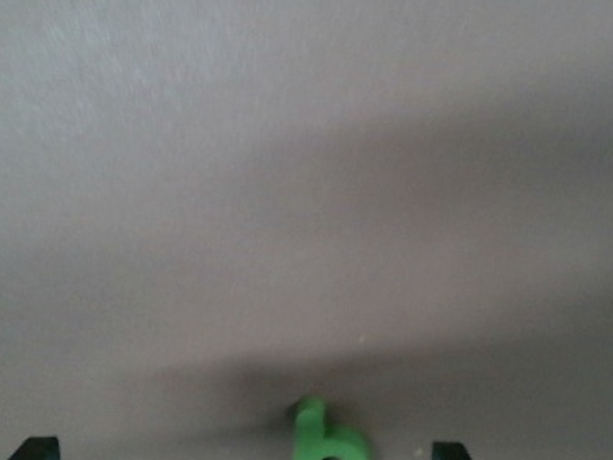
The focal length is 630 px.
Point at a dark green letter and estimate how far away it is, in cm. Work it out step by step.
Position in the image: (333, 452)
Edges: (293, 450), (369, 455)
Span in the image = sqrt((369 - 293)^2 + (455 - 450)^2) = 76 px
Real span ≈ 2.3 cm
Distance = focal length * real span / span in the image = 630 * 2.3 / 76 = 19.1 cm
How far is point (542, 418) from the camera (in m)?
0.19
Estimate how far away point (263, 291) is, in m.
0.19
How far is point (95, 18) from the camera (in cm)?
18.2
